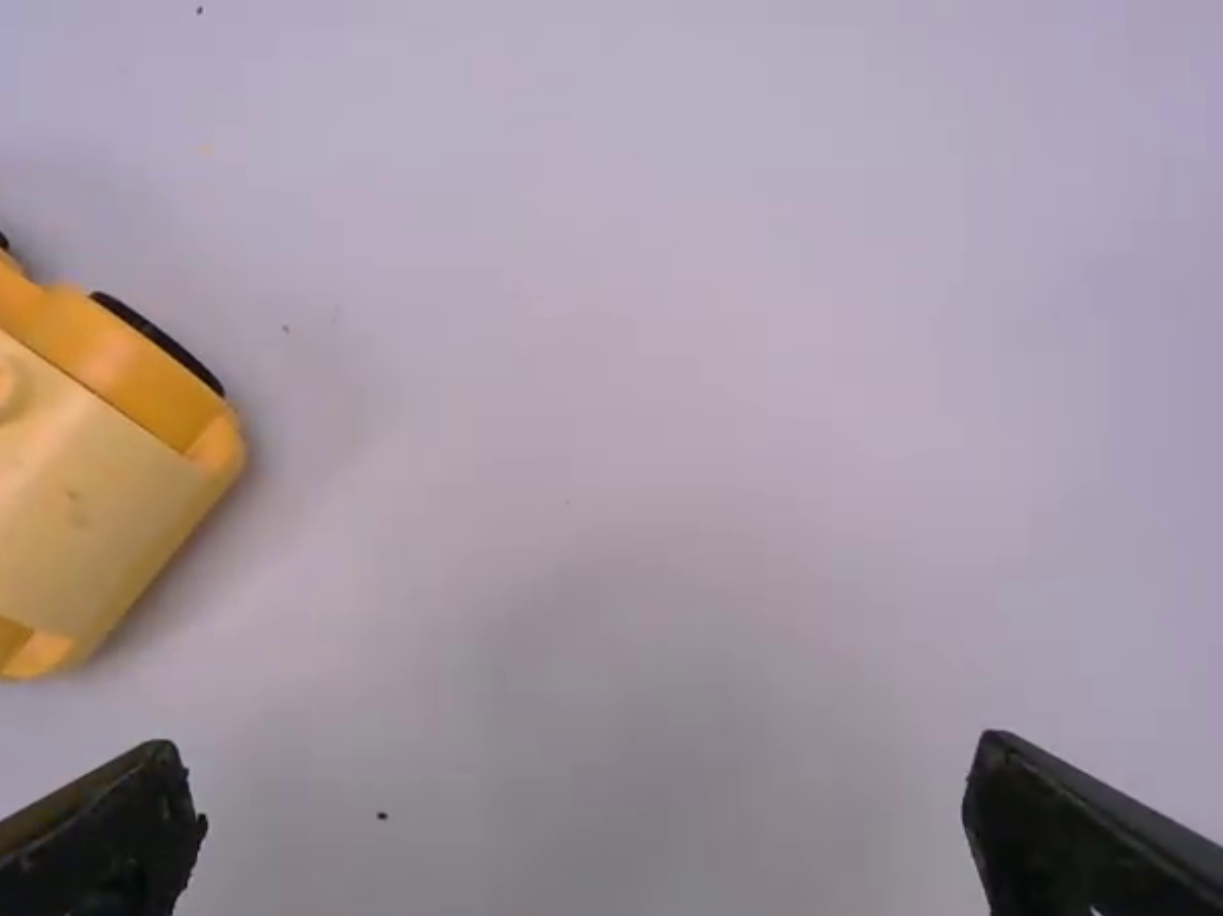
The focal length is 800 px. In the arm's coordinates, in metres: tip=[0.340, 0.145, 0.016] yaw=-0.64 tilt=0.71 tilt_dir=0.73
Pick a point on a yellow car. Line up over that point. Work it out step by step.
Yellow car: pixel (80, 440)
Where the gripper would land: (530, 749)
Gap right in the image ≈ -0.070 m
Gap up in the image ≈ 0.046 m
Image right, in the arm's axes = (cos(yaw), sin(yaw)) = (cos(-0.64), sin(-0.64)) = (0.802, -0.597)
Image up, in the arm's axes = (-sin(yaw), cos(yaw)) = (0.597, 0.802)
Move = gap right × image right + gap up × image up = -0.070 × (0.802, -0.597) + 0.046 × (0.597, 0.802) = (-0.029, 0.079) m
Goal = tip + move = (0.340, 0.145) + (-0.029, 0.079) = (0.311, 0.224) m
Length of the move = √((-0.029)² + 0.079²) = 0.084 m
Lined up before moving (within 0.02 m)? 0.084 ≥ 0.02, so no
